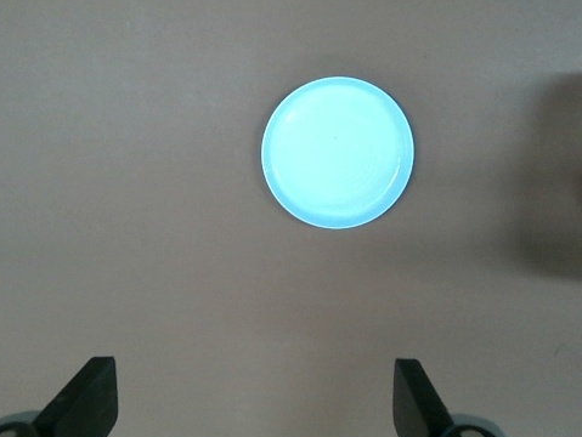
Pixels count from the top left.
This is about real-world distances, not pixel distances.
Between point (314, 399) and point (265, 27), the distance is 501 mm.
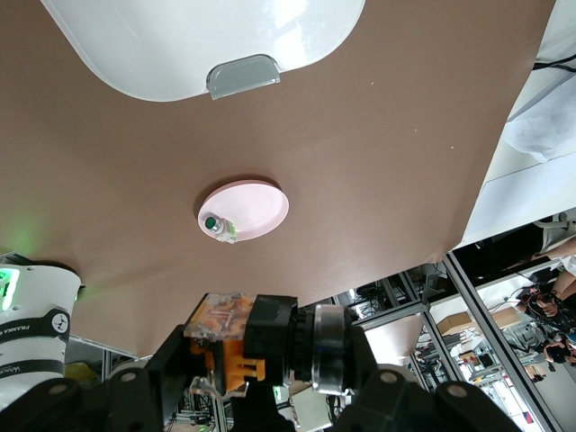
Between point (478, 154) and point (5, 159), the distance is 869 mm.
